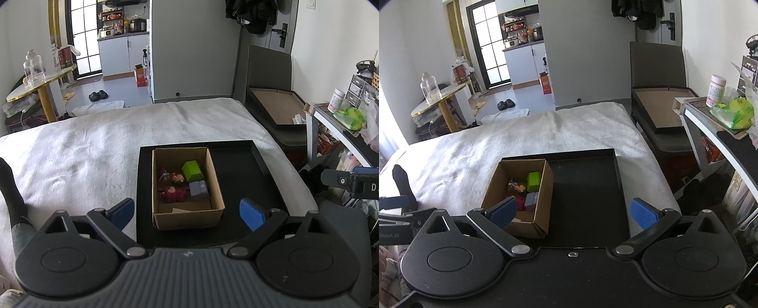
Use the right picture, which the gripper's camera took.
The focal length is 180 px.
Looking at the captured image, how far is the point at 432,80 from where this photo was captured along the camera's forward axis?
2.661ft

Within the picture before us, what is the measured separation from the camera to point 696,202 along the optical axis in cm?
62.2

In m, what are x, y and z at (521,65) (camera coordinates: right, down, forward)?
(-0.886, -1.531, 2.629)

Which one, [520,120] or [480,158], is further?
[520,120]

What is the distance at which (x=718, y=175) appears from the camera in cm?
65.8

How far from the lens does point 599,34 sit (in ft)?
4.673

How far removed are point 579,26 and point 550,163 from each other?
1.474m

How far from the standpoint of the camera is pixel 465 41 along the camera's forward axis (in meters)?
2.425

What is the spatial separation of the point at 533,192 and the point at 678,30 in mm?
1262

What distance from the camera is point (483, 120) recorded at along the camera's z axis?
2.053 meters

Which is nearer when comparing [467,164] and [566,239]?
[566,239]

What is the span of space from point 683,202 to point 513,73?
303.5 centimetres

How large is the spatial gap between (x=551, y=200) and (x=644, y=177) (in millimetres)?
295

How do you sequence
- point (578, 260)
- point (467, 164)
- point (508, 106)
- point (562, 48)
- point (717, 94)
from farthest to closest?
point (508, 106), point (562, 48), point (467, 164), point (717, 94), point (578, 260)

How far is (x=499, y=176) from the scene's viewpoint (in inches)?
19.70

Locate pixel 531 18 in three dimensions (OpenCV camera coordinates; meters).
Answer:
(-0.764, -2.485, 2.412)

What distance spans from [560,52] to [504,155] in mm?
1309

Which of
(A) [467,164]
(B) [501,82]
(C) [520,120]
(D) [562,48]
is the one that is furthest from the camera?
(B) [501,82]

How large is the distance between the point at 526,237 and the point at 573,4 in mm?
1830

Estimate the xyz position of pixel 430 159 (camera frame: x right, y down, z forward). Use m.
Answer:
(-0.849, 0.020, 0.792)

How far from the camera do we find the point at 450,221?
0.215 ft

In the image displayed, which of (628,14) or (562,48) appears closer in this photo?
(628,14)

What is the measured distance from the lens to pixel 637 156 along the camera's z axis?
598mm
